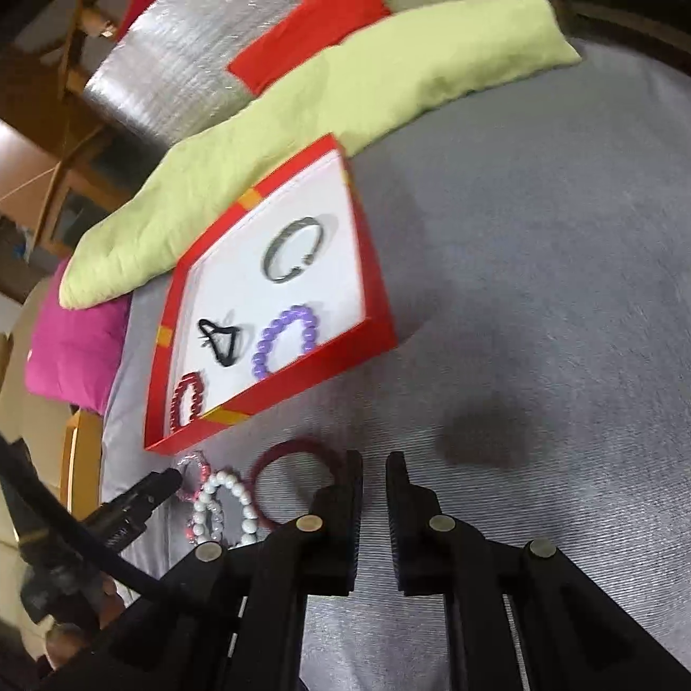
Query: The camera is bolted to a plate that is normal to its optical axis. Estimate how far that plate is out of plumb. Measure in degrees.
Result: 47 deg
